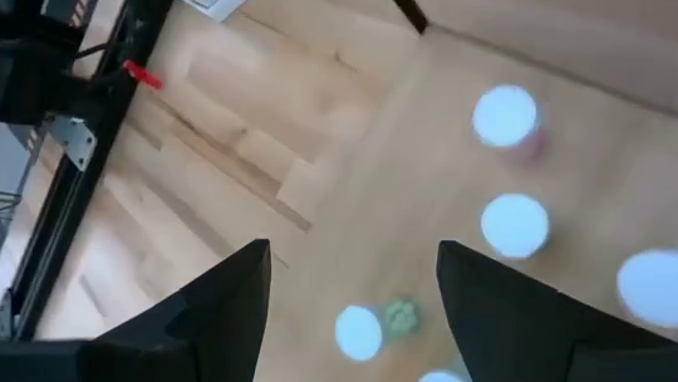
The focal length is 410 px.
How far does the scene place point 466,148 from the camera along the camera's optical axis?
0.25 metres

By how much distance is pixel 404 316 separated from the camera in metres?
0.26

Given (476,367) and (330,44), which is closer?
(476,367)

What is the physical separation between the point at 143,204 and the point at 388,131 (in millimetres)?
338

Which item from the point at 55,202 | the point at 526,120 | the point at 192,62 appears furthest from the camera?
the point at 55,202

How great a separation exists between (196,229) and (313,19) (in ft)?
0.80

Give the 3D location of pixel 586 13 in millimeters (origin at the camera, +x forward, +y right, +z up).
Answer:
(266, 159, 114)

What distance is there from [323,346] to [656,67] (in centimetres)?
27.1

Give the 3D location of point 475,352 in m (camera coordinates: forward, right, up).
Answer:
(0.088, 0.029, -0.034)

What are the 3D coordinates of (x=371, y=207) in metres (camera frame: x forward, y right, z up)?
(0.278, 0.021, -0.011)

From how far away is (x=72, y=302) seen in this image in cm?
53.1

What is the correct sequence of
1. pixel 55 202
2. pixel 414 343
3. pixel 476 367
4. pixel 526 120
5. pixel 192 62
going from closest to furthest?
1. pixel 476 367
2. pixel 526 120
3. pixel 414 343
4. pixel 192 62
5. pixel 55 202

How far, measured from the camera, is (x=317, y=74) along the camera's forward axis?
36.9cm

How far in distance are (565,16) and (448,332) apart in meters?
0.22

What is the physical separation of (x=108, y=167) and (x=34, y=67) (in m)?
0.15

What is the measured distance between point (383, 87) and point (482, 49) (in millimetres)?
97

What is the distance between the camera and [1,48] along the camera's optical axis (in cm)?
39.4

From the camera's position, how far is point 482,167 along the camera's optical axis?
0.802ft

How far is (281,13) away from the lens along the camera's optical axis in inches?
15.69

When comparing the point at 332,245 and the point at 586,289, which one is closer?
the point at 586,289

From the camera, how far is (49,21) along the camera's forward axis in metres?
0.68

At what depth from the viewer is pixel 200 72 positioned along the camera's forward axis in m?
0.45

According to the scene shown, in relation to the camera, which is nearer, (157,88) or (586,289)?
(586,289)
